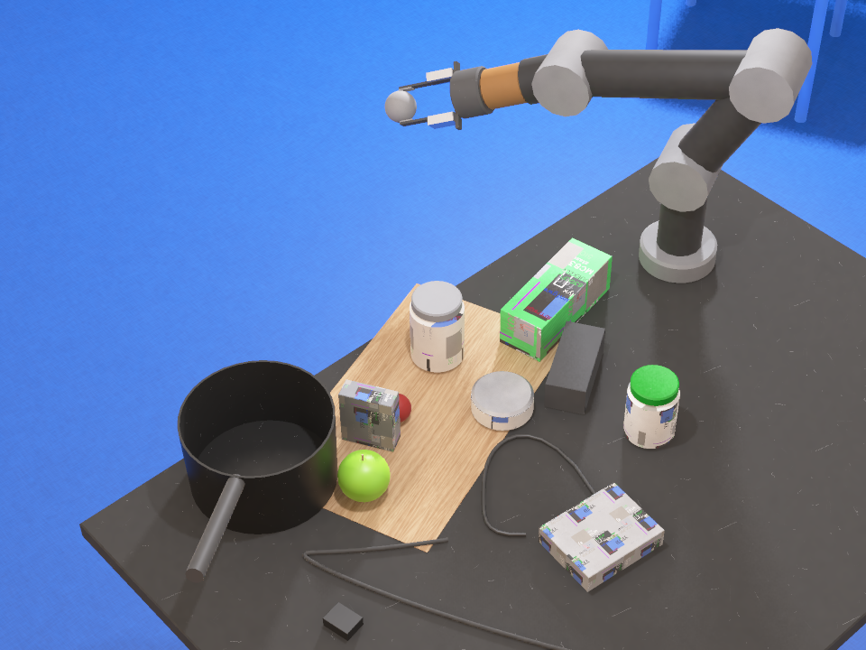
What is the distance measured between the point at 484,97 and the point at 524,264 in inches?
10.03

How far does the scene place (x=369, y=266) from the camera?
11.596ft

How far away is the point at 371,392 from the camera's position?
2.11 meters

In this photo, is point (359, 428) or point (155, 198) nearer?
point (359, 428)

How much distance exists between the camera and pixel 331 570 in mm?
2016

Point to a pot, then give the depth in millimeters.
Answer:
(257, 441), 2169 millimeters

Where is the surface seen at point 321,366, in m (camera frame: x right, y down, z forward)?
(-0.228, 0.084, 3.323)

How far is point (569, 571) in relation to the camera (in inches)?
79.18

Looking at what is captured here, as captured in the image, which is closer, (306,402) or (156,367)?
(306,402)

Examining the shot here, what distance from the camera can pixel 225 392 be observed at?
2138 mm

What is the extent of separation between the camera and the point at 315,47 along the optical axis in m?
4.12

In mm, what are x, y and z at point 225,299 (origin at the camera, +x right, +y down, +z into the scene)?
(-443, -55, 3467)

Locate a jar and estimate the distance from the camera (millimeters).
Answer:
[437,326], 2190 millimeters

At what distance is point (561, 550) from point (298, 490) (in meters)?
0.34

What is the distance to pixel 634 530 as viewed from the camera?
2023 mm

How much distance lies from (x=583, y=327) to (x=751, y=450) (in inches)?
11.33

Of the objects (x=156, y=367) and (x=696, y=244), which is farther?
(x=156, y=367)

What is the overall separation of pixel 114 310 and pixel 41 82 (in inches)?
34.03

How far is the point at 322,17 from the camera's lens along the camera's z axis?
4.21m
